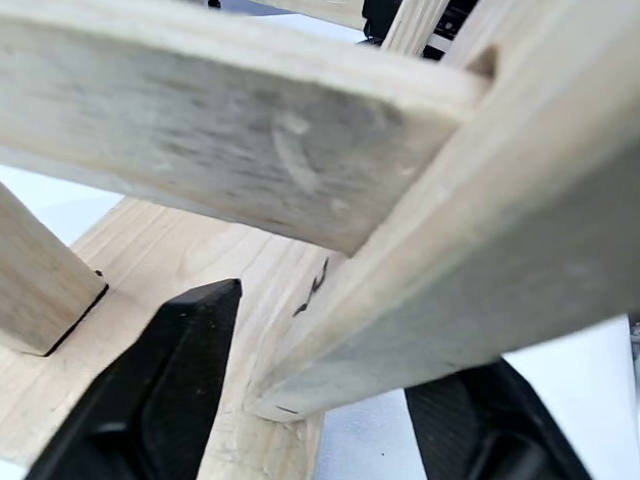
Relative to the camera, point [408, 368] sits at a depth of 2.2 inches.
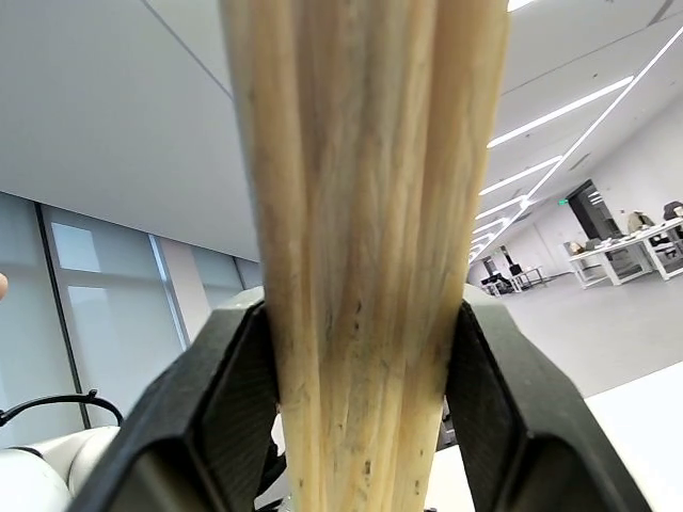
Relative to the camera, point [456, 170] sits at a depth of 2.4 inches.
